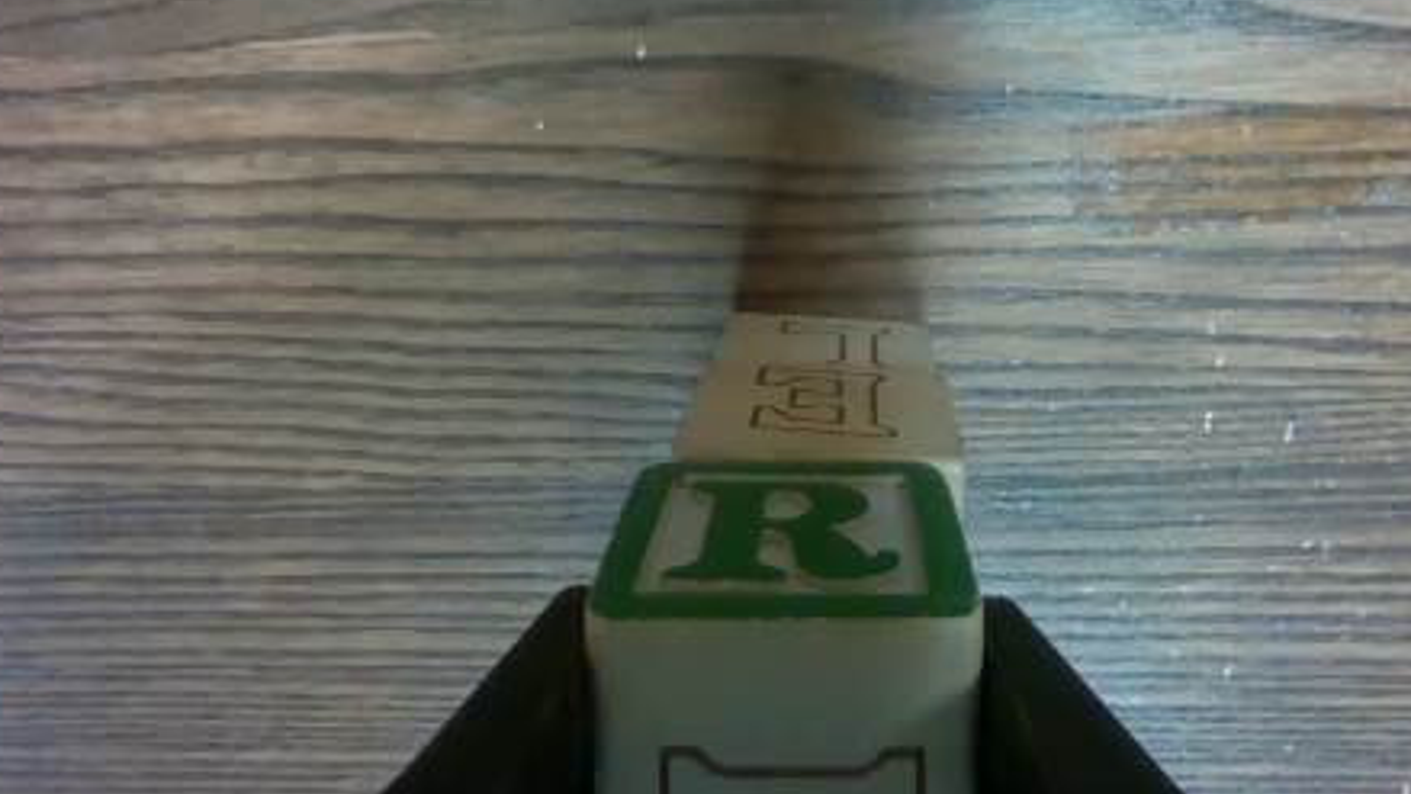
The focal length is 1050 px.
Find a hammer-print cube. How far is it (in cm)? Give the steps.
Position in the image: (785, 609)
Edges: (589, 655), (981, 655)
Span in the image = 981 − 589 = 392 px
True span ≈ 3.0 cm
Distance = focal length × true span ÷ span in the image = 1050 × 3.0 ÷ 392 = 8.0 cm
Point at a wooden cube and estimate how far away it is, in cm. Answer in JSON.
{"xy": [821, 387], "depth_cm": 12.5}
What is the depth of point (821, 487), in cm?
9.9
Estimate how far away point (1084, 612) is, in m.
0.17
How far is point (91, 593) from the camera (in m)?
0.18
